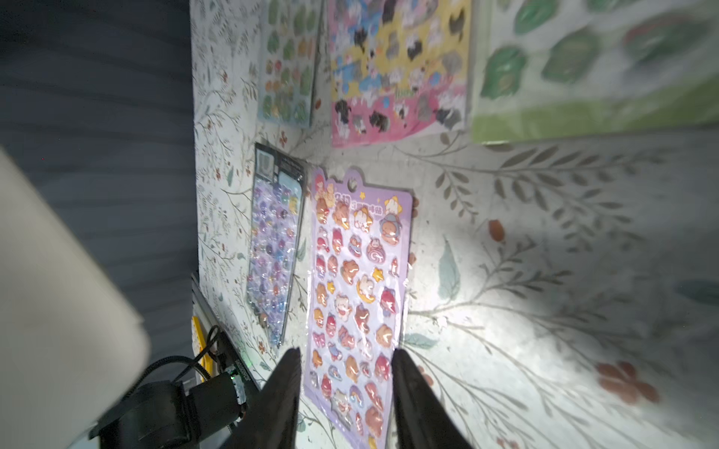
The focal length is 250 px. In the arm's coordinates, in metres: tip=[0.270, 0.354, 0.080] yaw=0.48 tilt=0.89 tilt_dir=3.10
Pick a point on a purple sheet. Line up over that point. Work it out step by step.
Purple sheet: at (358, 280)
Going straight down, the gripper lands at: (434, 314)
Gap right in the image ≈ -0.058 m
Gap up in the image ≈ 0.005 m
Image right, in the arm's axes = (cos(yaw), sin(yaw)) = (cos(0.48), sin(0.48)) = (0.887, 0.462)
Image up, in the arm's axes = (-sin(yaw), cos(yaw)) = (-0.462, 0.887)
Move = gap right · image right + gap up · image up = -0.058 · (0.887, 0.462) + 0.005 · (-0.462, 0.887) = (-0.054, -0.022) m
New position = tip + move = (0.270, 0.354) + (-0.054, -0.022) = (0.216, 0.332) m
Length of the move = √((-0.054)² + (-0.022)²) = 0.058 m
Lined up before moving (within 0.02 m)? 0.058 ≥ 0.02, so no
